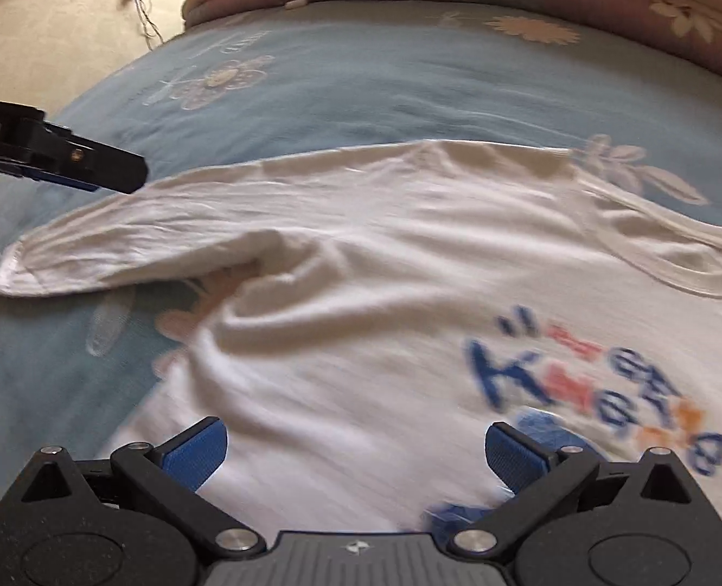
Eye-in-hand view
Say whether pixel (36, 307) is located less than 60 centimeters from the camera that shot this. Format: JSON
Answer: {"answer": true}
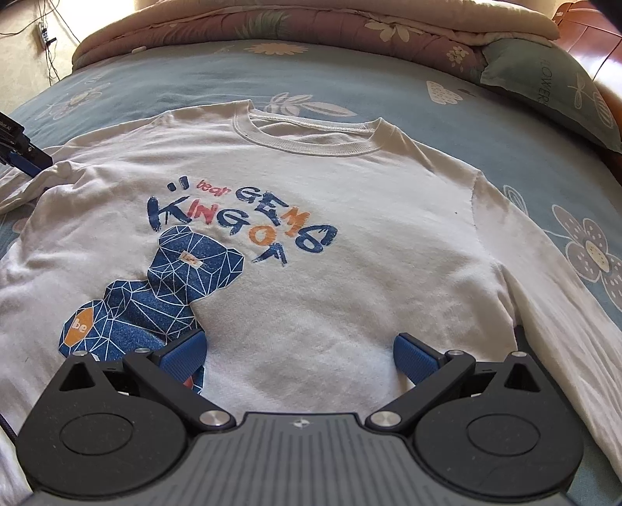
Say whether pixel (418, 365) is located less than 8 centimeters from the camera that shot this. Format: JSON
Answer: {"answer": false}
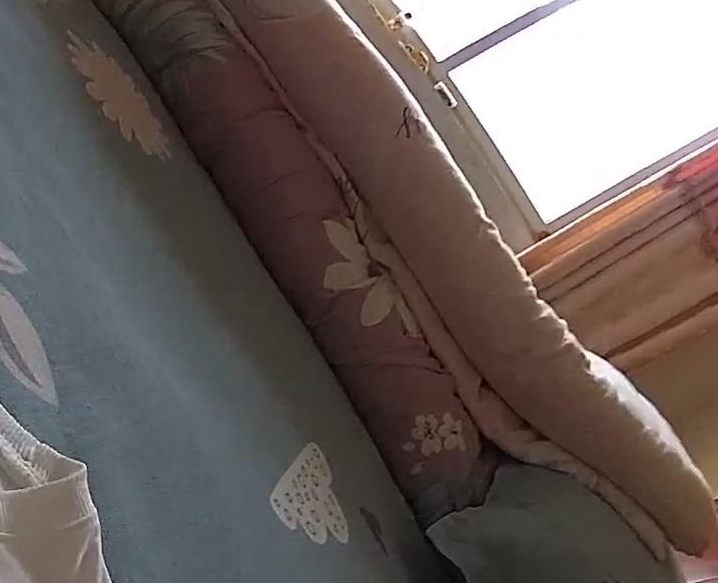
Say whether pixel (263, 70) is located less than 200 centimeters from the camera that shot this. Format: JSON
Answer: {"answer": true}
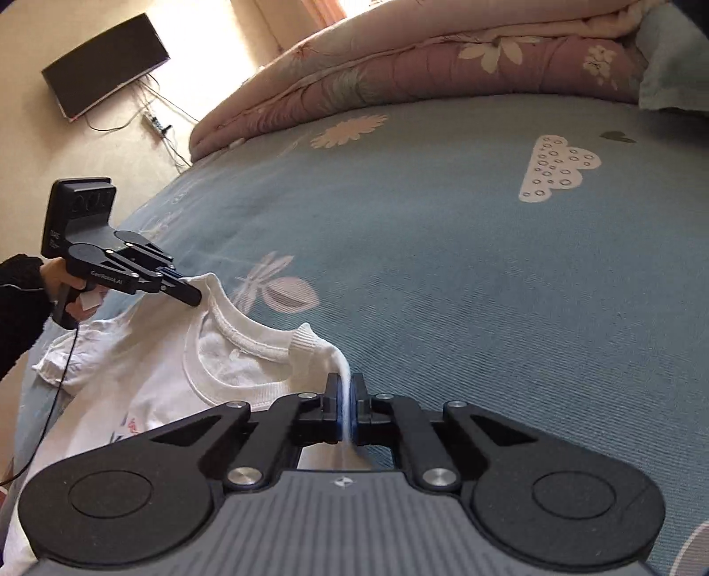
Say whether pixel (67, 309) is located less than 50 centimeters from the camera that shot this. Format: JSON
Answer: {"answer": true}
